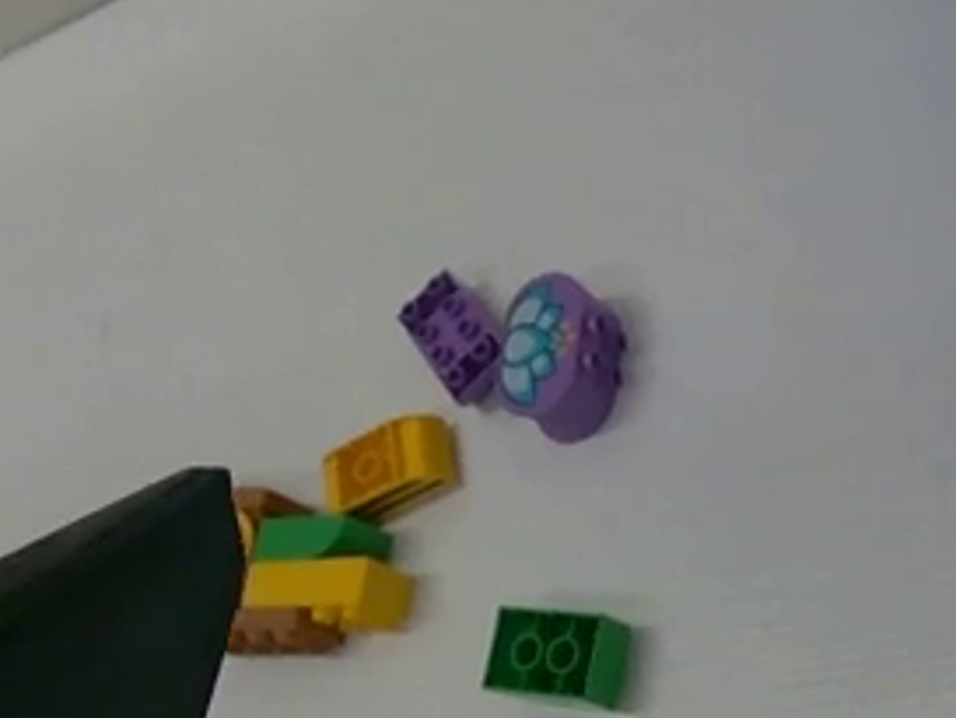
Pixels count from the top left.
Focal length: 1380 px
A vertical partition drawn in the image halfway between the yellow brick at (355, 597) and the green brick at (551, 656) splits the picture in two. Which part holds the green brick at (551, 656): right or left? right
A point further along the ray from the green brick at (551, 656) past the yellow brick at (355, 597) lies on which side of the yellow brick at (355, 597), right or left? left
